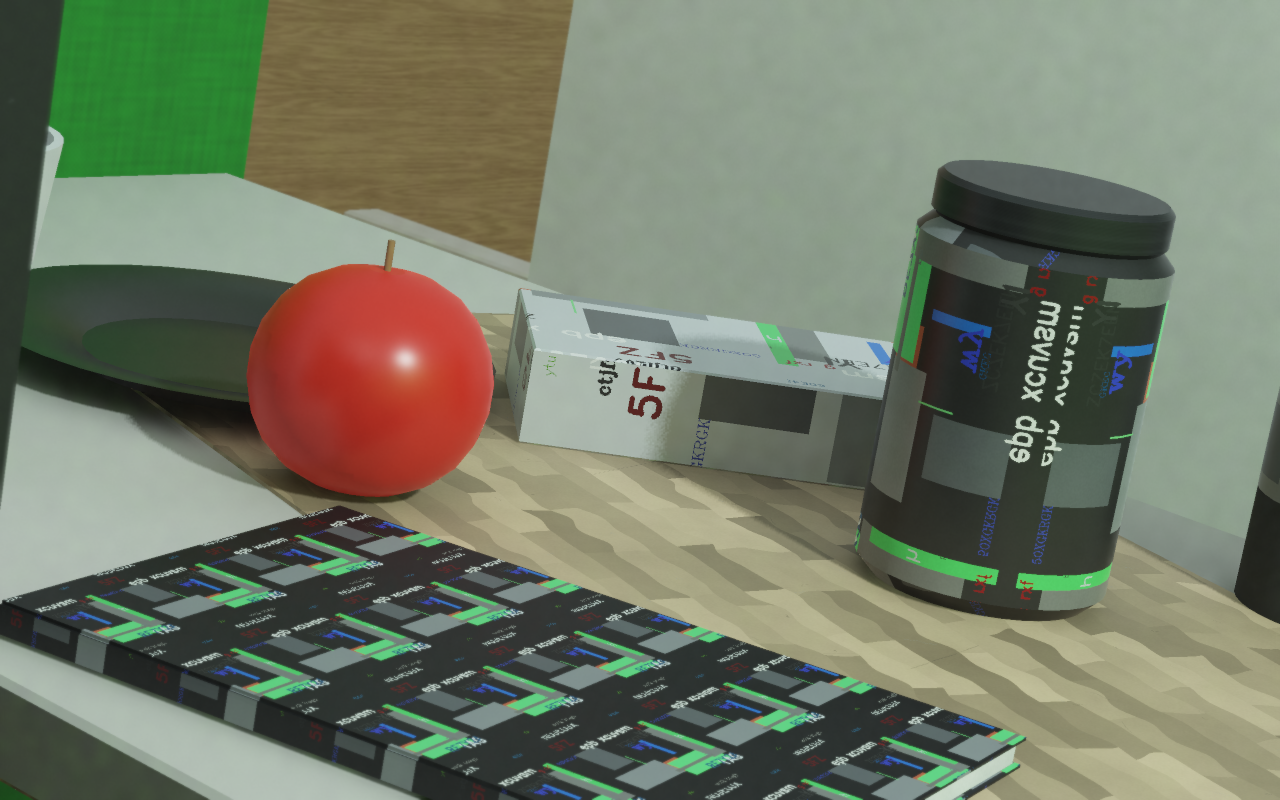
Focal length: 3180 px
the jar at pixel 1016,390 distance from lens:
1.02 m
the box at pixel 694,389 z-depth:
1.16 m
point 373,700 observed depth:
0.85 m
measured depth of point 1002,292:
1.02 m
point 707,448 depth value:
1.17 m
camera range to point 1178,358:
1.52 m
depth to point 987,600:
1.04 m
